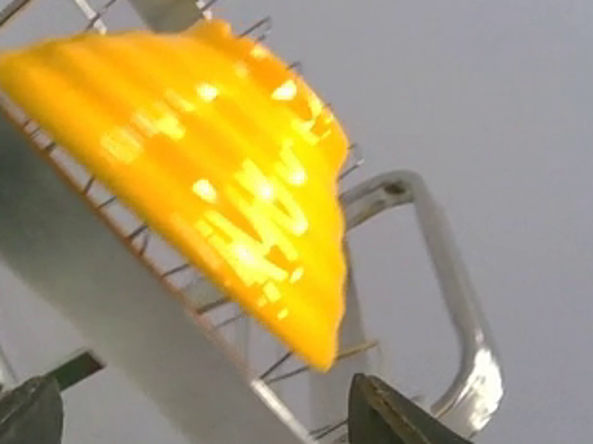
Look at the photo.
Need depth of the spot at (536, 301) from the camera. Roughly 0.58 m from the viewpoint.
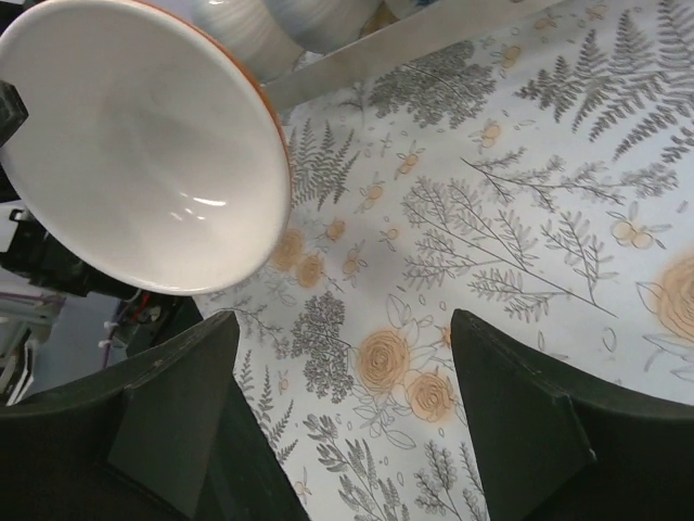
Need depth of the spot at (336, 397) from the camera. Roughly 0.29 m from the viewpoint.
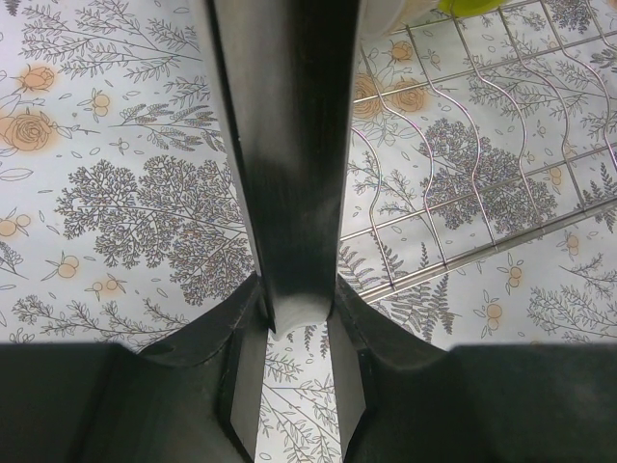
Need depth of the spot at (194, 151) from the camera. Roughly 0.27 m from the viewpoint.
